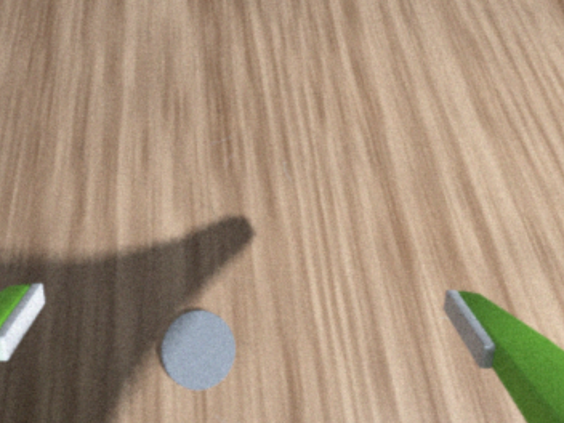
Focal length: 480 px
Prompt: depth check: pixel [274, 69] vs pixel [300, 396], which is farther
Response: Pixel [274, 69] lies farther out.

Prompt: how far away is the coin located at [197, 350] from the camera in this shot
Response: The camera is 15.0 cm from the coin located at [197, 350].

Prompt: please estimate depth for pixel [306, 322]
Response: Approximately 16.4 cm.

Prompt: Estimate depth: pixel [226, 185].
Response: I'd estimate 17.6 cm.

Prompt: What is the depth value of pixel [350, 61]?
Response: About 21.6 cm from the camera.

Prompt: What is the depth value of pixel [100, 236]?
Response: 15.8 cm, roughly.

